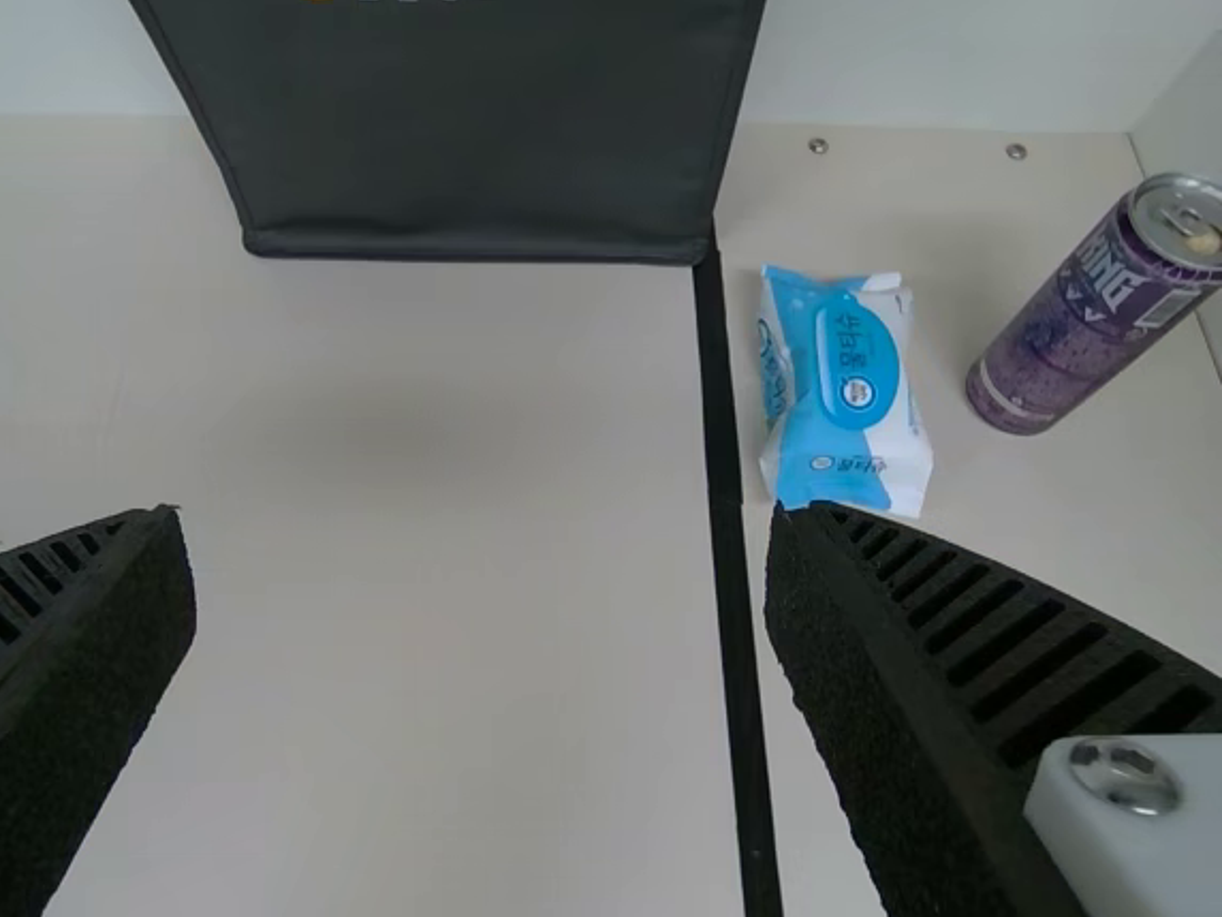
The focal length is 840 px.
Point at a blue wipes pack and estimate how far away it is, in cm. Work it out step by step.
Position in the image: (844, 426)
Endpoints: (766, 393), (909, 391)
Apparent size = √((909 - 766)² + (393 - 391)²) = 143 px
Actual size ≈ 7.6 cm
Depth = focal length · actual size / apparent size = 840 · 7.6 / 143 = 44.6 cm
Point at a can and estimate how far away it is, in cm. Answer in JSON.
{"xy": [1148, 261], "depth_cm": 36.2}
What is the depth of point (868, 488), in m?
0.451
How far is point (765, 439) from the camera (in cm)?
49.0
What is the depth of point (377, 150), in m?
0.467
